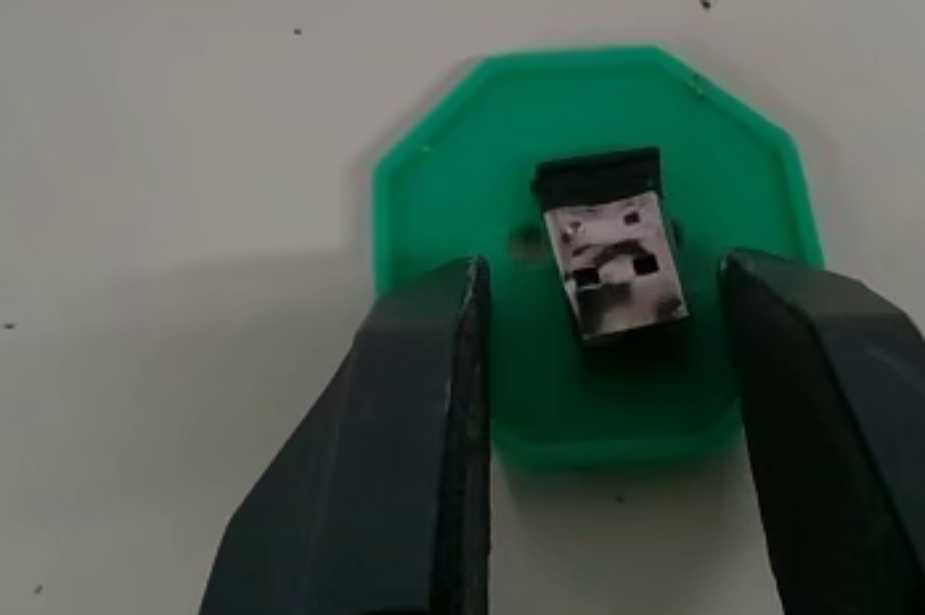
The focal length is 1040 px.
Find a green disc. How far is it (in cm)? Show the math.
Position in the image: (451, 186)
Edge pixels: (377, 274), (816, 240)
Span in pixels = √((816 − 377)² + (274 − 240)²) = 440 px
Actual span ≈ 4.9 cm
Distance from the camera = focal length × actual span ÷ span in pixels = 1040 × 4.9 ÷ 440 = 11.6 cm
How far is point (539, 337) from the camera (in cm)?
11.0
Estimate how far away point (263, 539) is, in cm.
6.3
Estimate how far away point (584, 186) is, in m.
0.115
